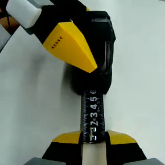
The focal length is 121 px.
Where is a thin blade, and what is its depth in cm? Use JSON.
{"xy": [93, 116], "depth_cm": 12.0}
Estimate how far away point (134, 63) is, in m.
0.185
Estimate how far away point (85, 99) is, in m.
0.136
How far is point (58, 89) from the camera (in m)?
0.162
